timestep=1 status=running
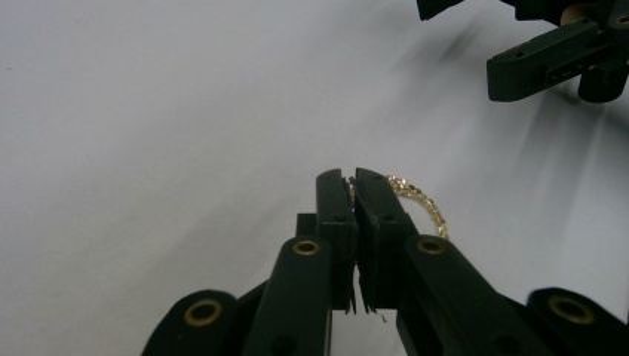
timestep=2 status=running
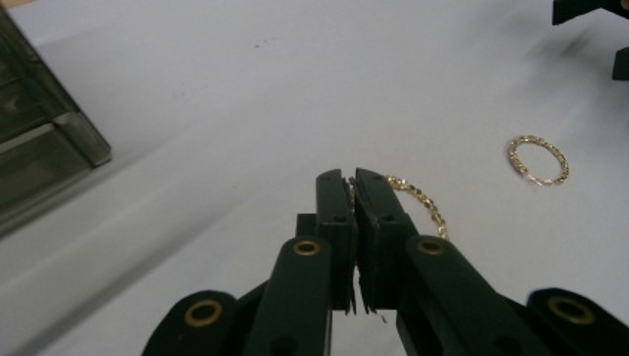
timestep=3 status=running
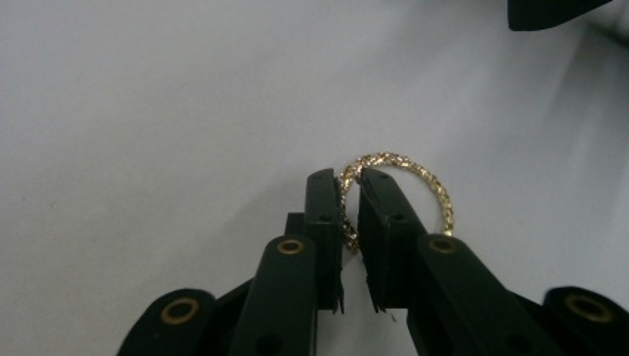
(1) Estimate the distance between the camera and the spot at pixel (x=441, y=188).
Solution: The spot at pixel (x=441, y=188) appears at a camera distance of 4.8 inches.
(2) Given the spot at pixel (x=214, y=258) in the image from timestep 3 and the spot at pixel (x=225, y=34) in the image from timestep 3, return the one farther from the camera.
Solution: Of the spot at pixel (x=214, y=258) in the image from timestep 3 and the spot at pixel (x=225, y=34) in the image from timestep 3, the one farther from the camera is the spot at pixel (x=225, y=34) in the image from timestep 3.
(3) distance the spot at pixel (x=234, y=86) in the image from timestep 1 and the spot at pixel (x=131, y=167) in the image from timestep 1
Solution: The actual distance between the spot at pixel (x=234, y=86) in the image from timestep 1 and the spot at pixel (x=131, y=167) in the image from timestep 1 is close to 3.0 inches.
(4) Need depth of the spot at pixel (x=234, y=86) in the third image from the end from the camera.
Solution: The spot at pixel (x=234, y=86) in the third image from the end appears at a camera distance of 7.9 inches.
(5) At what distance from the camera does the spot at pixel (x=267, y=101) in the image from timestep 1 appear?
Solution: The camera's distance to the spot at pixel (x=267, y=101) in the image from timestep 1 comes out to 7.7 inches.
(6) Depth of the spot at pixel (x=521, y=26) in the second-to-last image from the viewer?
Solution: The camera is separated from the spot at pixel (x=521, y=26) in the second-to-last image by 12.9 inches.
